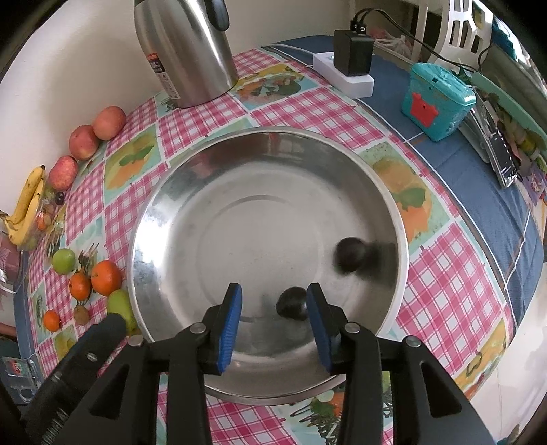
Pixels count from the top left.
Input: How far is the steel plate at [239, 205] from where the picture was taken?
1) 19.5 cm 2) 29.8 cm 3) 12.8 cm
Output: 1)
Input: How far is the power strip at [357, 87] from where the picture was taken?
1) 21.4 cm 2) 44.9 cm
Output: 1)
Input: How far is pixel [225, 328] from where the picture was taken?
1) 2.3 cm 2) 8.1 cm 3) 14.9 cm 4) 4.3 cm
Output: 2)
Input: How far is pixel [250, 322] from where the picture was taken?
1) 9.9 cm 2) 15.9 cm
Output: 2)
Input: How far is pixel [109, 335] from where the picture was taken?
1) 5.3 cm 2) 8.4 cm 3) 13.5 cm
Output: 2)
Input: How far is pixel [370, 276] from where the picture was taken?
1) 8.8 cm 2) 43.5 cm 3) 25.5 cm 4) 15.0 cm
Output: 4)
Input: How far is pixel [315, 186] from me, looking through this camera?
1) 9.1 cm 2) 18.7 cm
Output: 2)
